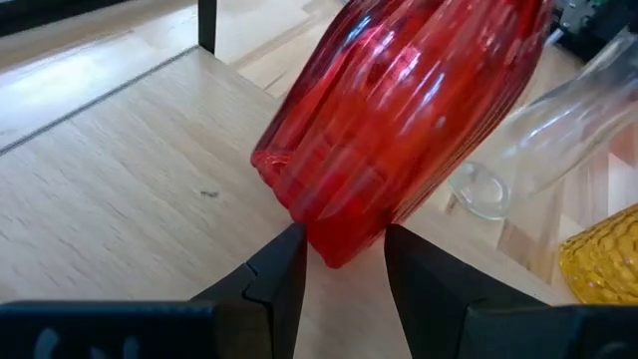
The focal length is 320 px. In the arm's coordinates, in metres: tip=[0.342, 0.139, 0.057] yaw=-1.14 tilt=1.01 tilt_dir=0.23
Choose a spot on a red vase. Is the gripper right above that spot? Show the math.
Red vase: pixel (411, 83)
Spot straight below the gripper: (350, 238)
Error right in the picture ~ -0.003 m
Error up in the picture ~ 0.017 m
Picture right, in the arm's axes = (cos(yaw), sin(yaw)) = (cos(-1.14), sin(-1.14)) = (0.418, -0.909)
Picture up, in the arm's axes = (-sin(yaw), cos(yaw)) = (0.909, 0.418)
Move = error right * picture right + error up * picture up = -0.003 * (0.418, -0.909) + 0.017 * (0.909, 0.418) = (0.014, 0.010) m
Target = tip + move = (0.342, 0.139) + (0.014, 0.010) = (0.356, 0.149) m
Distance to move = sqrt(0.014**2 + 0.010**2) = 0.017 m
Lined up (within 0.02 m)? 0.017 < 0.02, so yes
